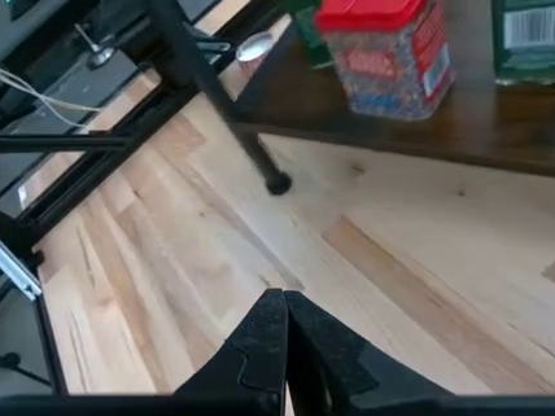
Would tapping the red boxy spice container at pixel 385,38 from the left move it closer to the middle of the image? no
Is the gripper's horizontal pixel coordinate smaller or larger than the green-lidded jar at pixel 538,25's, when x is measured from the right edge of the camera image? larger
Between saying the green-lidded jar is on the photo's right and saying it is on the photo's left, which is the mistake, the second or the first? the second
